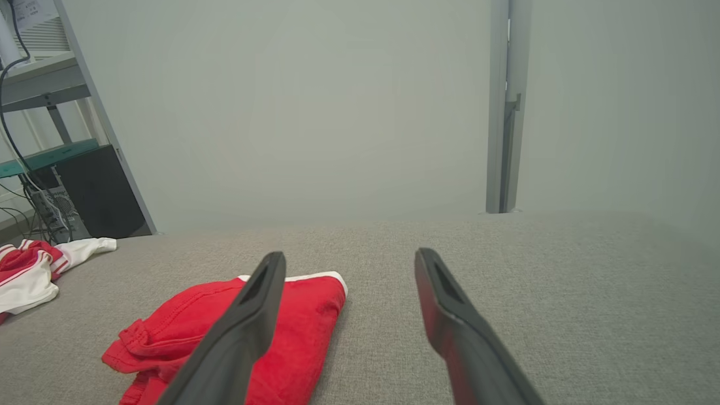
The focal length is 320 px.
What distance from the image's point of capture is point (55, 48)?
1020 mm

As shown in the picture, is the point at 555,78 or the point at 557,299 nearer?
the point at 557,299

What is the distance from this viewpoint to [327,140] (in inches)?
30.60

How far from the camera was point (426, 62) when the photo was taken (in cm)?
69.1

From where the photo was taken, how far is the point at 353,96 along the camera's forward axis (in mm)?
735

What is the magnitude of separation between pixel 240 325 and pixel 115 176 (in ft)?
6.612

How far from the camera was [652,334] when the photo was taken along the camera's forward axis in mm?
242

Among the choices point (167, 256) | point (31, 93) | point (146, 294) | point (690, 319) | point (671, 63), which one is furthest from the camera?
point (31, 93)

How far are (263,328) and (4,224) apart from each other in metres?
2.925

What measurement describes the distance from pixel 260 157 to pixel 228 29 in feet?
0.919

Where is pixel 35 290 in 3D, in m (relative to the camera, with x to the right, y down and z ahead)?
(-0.443, 0.118, 0.404)

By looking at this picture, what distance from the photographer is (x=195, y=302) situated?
275 mm

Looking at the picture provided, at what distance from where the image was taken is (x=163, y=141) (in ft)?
2.762

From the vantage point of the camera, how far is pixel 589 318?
26.4 centimetres

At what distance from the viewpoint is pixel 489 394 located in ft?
0.197

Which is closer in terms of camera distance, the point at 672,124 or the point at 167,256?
the point at 167,256

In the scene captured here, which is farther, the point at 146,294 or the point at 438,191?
the point at 438,191

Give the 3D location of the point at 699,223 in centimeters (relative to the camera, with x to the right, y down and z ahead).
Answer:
(73.9, 4.5, 70.7)

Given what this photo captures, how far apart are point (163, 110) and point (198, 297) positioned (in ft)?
2.318

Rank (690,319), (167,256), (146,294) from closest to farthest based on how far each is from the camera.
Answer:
(690,319) < (146,294) < (167,256)

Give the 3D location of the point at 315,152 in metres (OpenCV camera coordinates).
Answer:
(-0.107, -0.120, 0.792)

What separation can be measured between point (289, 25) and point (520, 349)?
0.717m

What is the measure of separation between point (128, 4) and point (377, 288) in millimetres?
853
